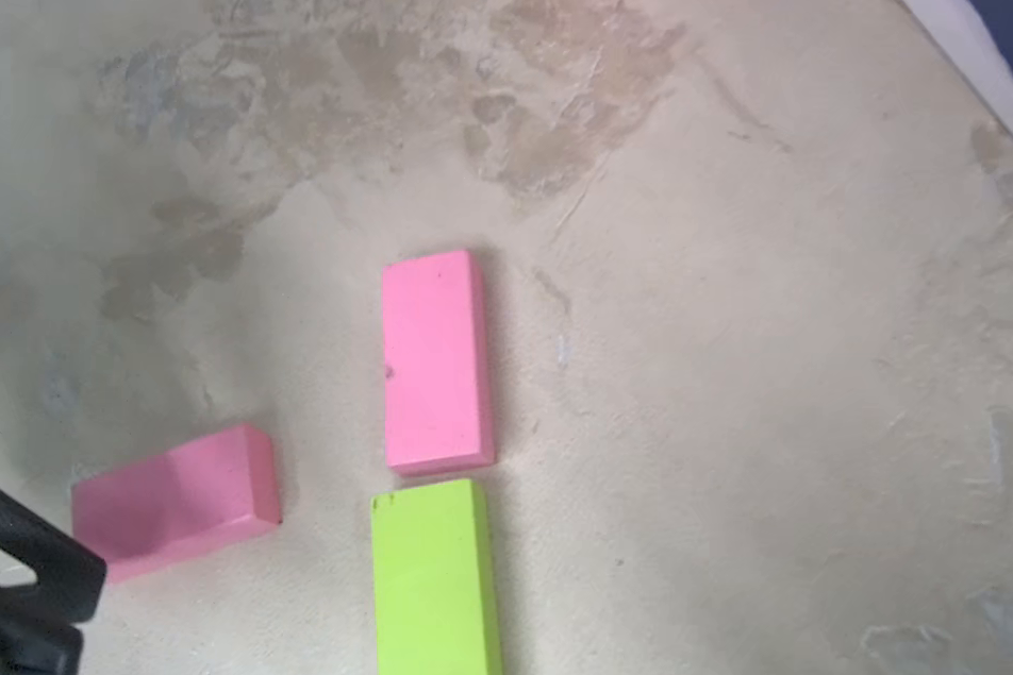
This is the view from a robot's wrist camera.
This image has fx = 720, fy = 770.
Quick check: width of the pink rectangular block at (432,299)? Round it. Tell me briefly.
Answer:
Somewhere near 3 cm.
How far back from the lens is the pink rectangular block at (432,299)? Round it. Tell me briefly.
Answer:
It's roughly 21 cm from the lens.
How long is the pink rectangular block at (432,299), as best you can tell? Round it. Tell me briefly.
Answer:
It measures roughly 6 cm.
